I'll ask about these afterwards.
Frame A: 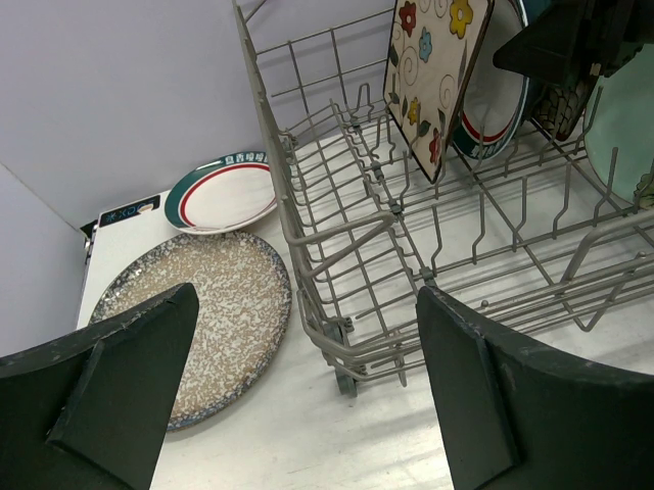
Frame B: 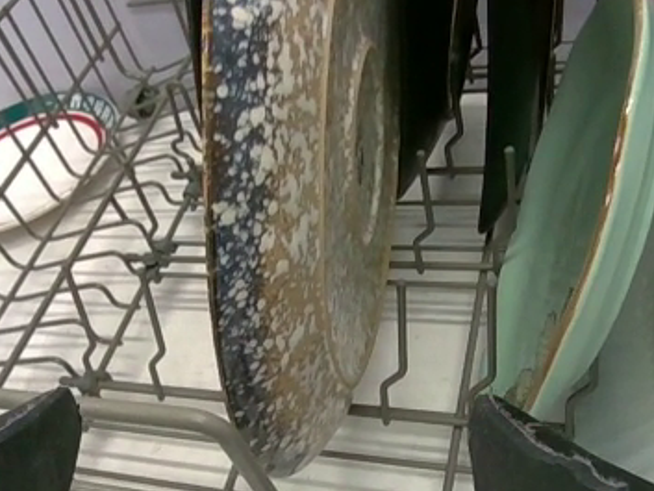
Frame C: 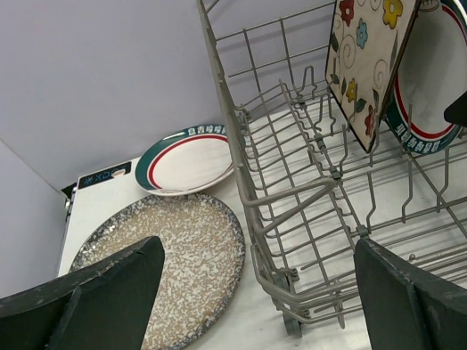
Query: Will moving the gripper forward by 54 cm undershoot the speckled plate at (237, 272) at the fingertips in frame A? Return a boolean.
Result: False
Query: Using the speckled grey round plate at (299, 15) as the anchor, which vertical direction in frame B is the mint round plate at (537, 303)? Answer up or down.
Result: down
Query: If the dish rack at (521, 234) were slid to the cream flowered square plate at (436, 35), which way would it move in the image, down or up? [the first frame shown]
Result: up
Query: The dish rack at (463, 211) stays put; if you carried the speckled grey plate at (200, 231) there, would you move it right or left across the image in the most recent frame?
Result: right
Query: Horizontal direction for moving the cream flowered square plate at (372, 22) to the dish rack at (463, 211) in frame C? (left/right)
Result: right
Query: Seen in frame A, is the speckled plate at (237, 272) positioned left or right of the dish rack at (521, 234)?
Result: left
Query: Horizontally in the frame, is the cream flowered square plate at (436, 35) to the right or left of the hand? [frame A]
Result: right
